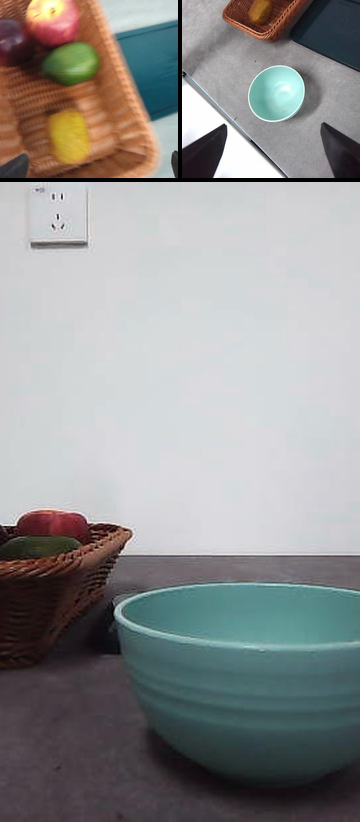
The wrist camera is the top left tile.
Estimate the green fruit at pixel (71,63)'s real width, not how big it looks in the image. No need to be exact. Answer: About 2 inches.
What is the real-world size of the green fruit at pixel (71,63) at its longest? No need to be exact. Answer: About 3 inches.
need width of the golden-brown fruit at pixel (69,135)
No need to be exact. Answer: About 2 inches.
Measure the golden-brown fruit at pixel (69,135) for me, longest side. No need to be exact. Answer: About 3 inches.
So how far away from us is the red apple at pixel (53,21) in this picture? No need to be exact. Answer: About 10 inches.
